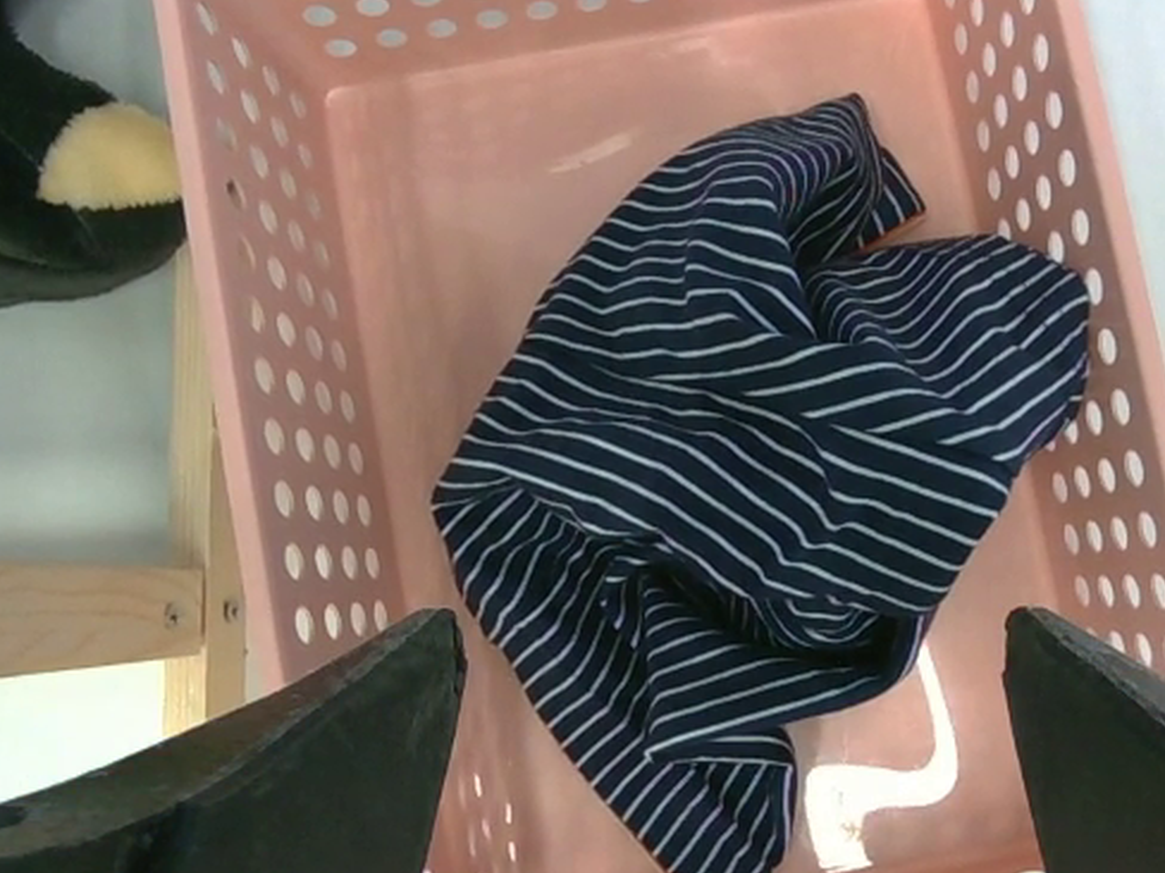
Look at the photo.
Q: How long would the navy striped underwear be if I held it up to a ruler? I need it in centimeters. Roughly is fine. Write numbers in words.
A: nineteen centimetres
Q: Which is farther out, the navy striped underwear or the pink basket?
A: the pink basket
Q: What distance separates the navy striped underwear located at (784,394) from the pink basket located at (438,89)? I need it in centimeters. Roughly is fine. Write numbers in words.
A: eighteen centimetres
